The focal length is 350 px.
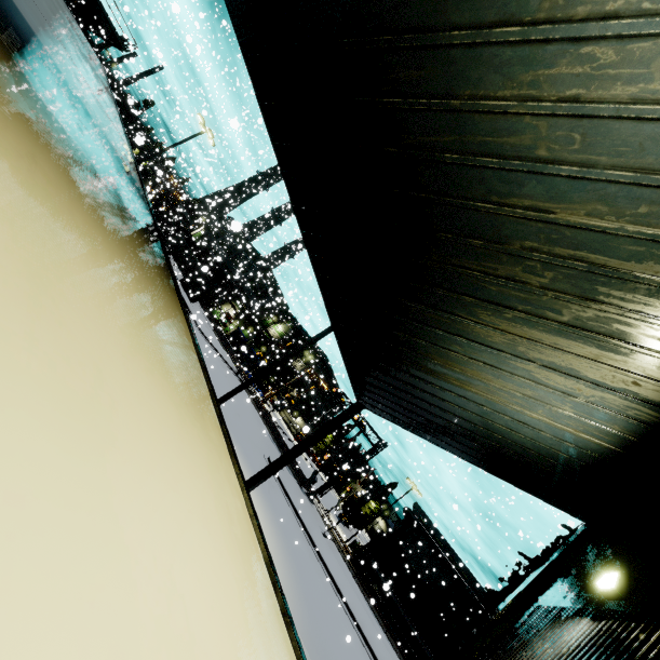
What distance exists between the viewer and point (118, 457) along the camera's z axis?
100cm

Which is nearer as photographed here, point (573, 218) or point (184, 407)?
point (184, 407)

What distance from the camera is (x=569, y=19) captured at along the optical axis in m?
2.35

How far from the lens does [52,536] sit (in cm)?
67

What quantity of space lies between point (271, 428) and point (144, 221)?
1577 inches

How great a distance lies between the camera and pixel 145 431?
123cm

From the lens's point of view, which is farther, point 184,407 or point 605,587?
point 605,587

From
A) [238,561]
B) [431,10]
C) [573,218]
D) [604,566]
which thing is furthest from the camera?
[604,566]

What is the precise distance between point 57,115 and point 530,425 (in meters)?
7.43

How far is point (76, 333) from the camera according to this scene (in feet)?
3.76

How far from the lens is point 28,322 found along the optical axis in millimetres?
950

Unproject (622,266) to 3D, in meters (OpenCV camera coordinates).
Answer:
(2.82, -0.61, 3.31)

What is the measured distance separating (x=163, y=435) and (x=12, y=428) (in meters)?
0.66

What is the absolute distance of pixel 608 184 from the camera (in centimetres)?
290

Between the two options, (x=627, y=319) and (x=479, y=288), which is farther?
(x=479, y=288)

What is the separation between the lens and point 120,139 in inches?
197

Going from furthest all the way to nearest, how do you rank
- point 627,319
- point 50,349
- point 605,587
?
1. point 605,587
2. point 627,319
3. point 50,349

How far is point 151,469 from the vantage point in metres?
1.14

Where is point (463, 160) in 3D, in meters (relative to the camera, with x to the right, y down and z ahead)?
(1.33, -1.67, 3.44)

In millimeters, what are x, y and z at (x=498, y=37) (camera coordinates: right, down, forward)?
(1267, -2193, 2624)

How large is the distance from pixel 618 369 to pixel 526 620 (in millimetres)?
4855

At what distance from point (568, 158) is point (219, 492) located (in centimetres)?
360

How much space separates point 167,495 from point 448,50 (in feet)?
11.9
